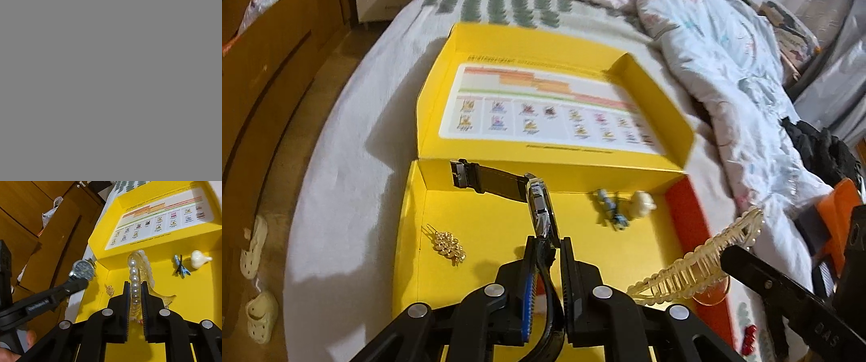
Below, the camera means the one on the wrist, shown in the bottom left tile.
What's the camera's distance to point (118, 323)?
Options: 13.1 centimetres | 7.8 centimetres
7.8 centimetres
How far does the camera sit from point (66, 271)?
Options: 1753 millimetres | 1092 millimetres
1092 millimetres
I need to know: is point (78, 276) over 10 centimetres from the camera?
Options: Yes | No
Yes
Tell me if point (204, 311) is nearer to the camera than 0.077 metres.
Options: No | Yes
No
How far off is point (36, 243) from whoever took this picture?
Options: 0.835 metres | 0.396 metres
0.835 metres
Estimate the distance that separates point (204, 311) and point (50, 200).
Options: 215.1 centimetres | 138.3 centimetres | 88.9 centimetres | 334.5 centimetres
138.3 centimetres
